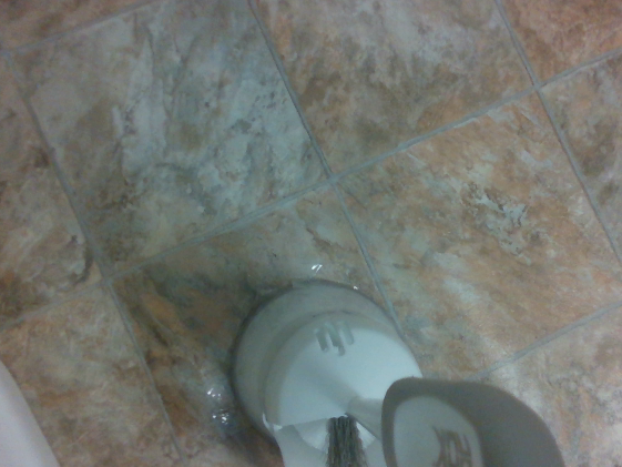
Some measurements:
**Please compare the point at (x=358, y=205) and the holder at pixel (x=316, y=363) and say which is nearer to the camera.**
the holder at pixel (x=316, y=363)

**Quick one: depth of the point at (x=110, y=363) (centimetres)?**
53 cm

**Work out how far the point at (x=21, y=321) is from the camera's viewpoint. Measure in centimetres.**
52 cm

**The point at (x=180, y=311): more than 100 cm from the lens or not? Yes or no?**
no

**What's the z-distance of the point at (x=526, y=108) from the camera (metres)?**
0.57 m

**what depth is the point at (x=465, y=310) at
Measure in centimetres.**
56 cm

